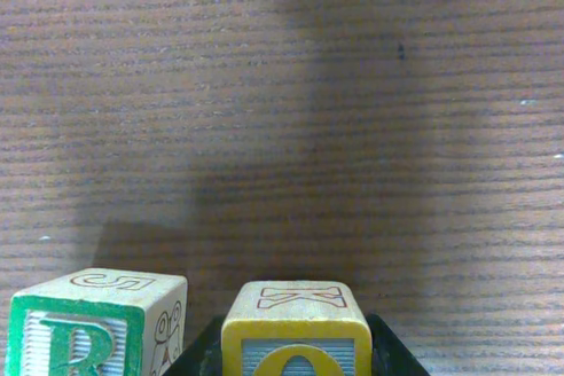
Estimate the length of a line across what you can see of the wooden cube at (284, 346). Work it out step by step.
True span ≈ 3.0 cm
Edges: (221, 346), (370, 346)
Apparent span = 370 − 221 = 149 px
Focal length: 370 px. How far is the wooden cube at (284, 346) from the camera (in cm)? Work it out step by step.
Distance from the camera = focal length × true span / apparent span = 370 × 3.0 / 149 = 7.4 cm
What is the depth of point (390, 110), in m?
0.106
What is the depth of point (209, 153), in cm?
10.8
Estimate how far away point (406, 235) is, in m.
0.107
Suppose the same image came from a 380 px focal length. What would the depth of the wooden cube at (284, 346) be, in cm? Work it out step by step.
Distance from the camera = focal length × true span / apparent span = 380 × 3.0 / 149 = 7.7 cm
